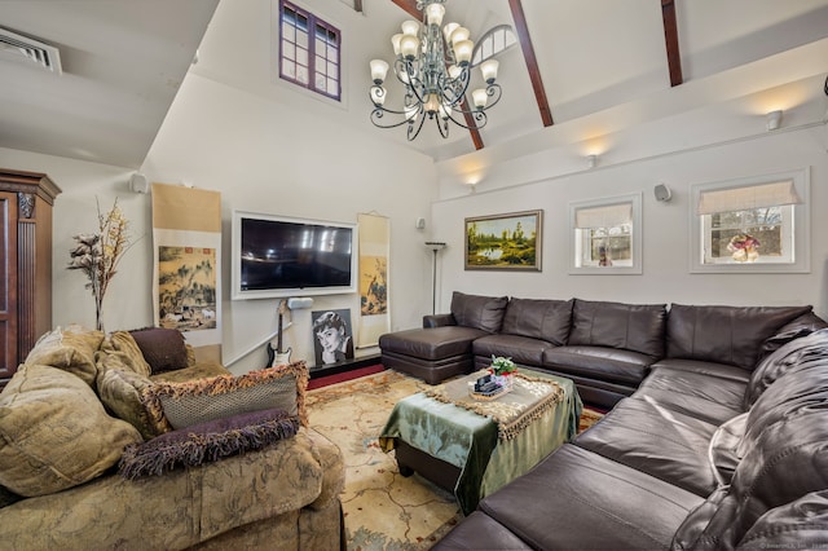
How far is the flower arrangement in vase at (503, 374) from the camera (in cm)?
244.5
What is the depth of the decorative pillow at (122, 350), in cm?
209.0
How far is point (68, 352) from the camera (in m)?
1.336
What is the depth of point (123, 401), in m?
1.165
